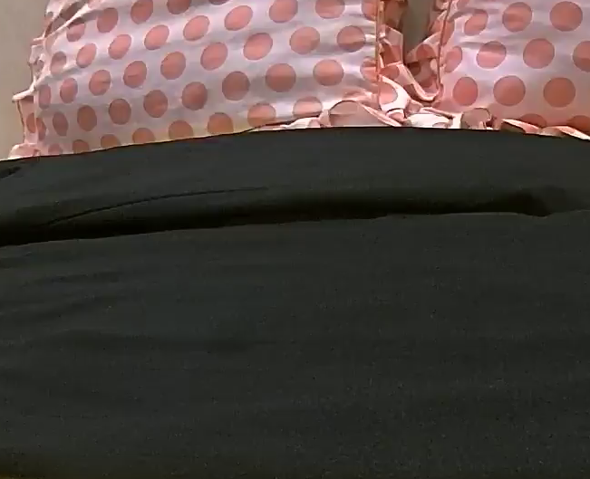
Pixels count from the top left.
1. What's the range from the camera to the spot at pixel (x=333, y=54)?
512 millimetres
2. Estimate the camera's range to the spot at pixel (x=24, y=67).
730 millimetres
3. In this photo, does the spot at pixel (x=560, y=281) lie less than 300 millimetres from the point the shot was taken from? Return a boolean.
true
